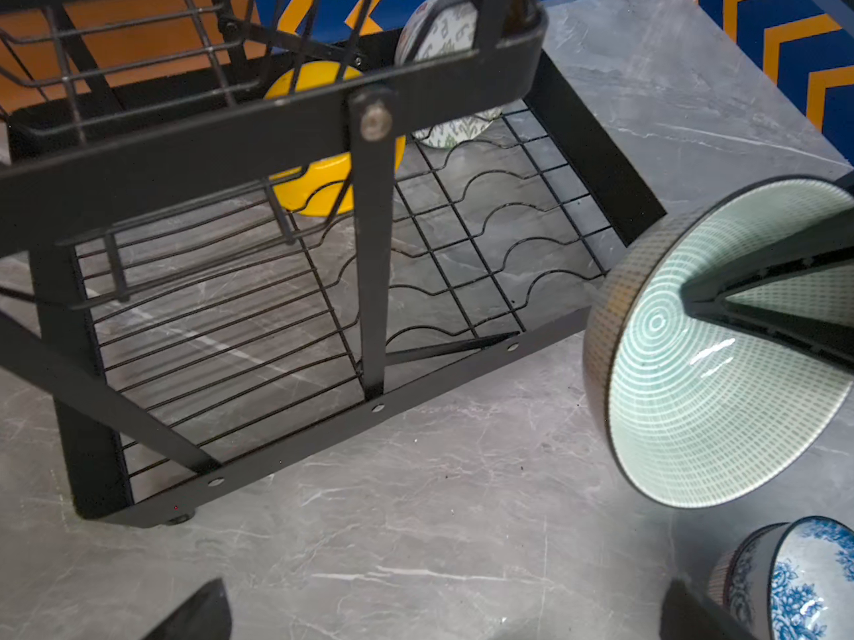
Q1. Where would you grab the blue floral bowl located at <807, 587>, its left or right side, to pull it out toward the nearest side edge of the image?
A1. right

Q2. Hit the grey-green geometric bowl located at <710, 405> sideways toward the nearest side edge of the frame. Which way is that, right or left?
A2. right

